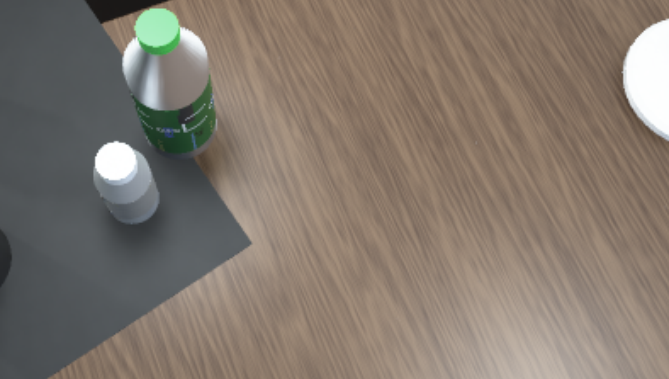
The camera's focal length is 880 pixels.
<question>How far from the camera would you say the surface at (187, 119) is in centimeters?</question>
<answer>67.8 cm</answer>
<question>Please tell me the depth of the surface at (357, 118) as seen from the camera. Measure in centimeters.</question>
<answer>77.8 cm</answer>
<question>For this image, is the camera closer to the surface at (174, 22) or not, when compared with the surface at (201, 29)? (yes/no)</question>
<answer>Yes</answer>
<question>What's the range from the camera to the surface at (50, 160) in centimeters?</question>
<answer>74.4 cm</answer>
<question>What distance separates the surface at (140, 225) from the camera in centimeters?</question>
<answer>73.2 cm</answer>
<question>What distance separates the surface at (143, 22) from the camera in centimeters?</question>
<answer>59.5 cm</answer>
